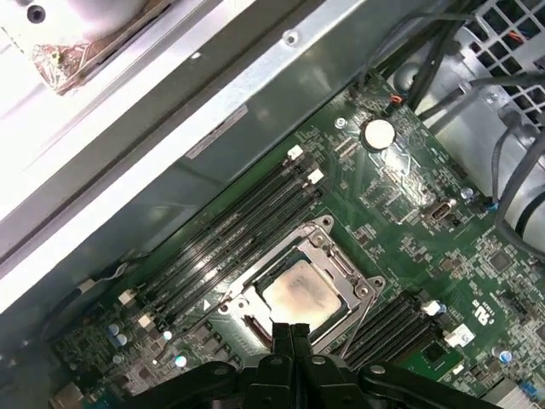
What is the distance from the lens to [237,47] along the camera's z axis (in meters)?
0.09

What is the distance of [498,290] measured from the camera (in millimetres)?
233

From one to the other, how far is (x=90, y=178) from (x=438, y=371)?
0.712ft

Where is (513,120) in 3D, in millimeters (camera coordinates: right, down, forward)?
(178, -64, 245)

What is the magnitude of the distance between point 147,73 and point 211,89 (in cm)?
20.6

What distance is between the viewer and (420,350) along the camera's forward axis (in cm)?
22.4

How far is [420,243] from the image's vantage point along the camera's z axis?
234 mm

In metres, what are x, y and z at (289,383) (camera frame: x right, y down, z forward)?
(0.006, 0.050, 0.097)

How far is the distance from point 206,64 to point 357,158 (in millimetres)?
167

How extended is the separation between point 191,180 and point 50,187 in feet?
0.25

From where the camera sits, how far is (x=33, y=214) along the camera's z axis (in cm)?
8.9

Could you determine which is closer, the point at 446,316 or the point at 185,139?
the point at 185,139

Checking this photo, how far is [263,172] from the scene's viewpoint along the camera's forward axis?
23.5 cm

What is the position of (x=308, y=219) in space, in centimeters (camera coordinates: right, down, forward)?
(2.7, 0.8, 23.6)

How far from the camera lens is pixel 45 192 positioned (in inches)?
3.49

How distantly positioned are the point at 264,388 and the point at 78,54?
0.897 feet

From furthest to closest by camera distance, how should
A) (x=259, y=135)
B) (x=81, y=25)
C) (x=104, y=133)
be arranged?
(x=81, y=25) > (x=259, y=135) > (x=104, y=133)

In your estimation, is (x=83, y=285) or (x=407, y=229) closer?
(x=83, y=285)

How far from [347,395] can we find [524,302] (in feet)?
0.69

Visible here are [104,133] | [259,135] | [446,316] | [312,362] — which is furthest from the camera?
[446,316]

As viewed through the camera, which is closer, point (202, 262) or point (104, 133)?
point (104, 133)

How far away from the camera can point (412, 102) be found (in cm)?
24.5

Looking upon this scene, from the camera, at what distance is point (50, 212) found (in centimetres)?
8.9
